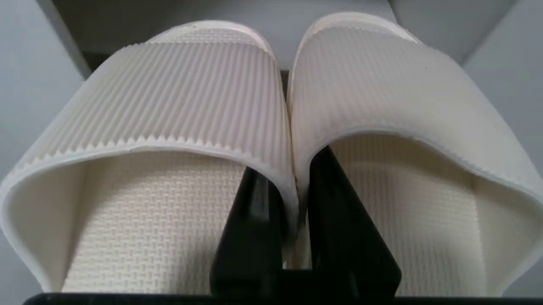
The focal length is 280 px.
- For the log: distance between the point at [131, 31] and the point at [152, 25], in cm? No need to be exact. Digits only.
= 2
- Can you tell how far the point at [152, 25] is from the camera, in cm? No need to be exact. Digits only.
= 28
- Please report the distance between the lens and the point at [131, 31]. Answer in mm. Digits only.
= 276
